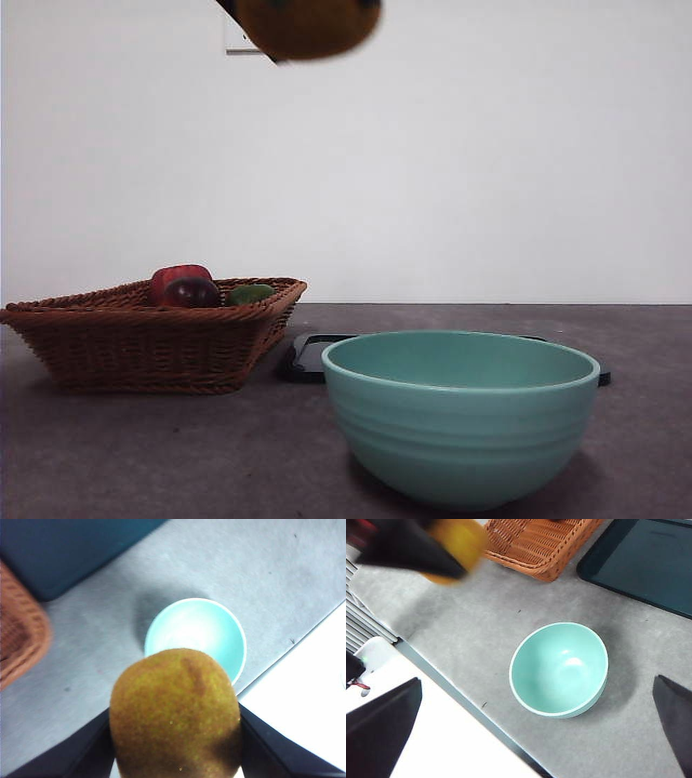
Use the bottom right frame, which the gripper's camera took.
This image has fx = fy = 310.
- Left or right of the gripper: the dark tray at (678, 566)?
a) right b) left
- a) right
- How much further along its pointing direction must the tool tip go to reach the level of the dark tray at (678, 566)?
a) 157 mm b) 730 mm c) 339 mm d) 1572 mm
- c) 339 mm
